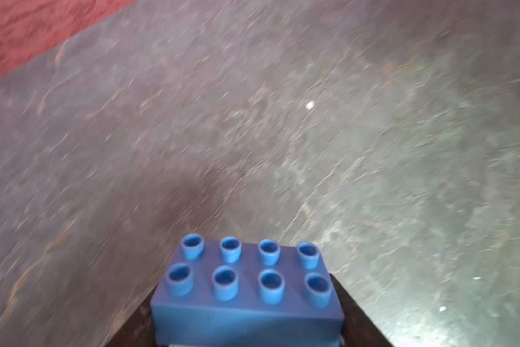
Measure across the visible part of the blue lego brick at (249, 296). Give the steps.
Actual size ≈ 6.4 cm
Edges: (156, 288), (340, 304)
Size in pixels = √((340 - 156)² + (304 - 288)²) = 185 px
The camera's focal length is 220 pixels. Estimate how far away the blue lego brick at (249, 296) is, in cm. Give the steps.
Depth = focal length × actual size / size in pixels = 220 × 6.4 / 185 = 7.6 cm
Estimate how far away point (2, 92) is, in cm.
28.9
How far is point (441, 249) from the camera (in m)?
0.19
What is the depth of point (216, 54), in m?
0.27
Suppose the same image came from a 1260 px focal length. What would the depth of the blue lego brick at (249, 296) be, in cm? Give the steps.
Depth = focal length × actual size / size in pixels = 1260 × 6.4 / 185 = 43.6 cm
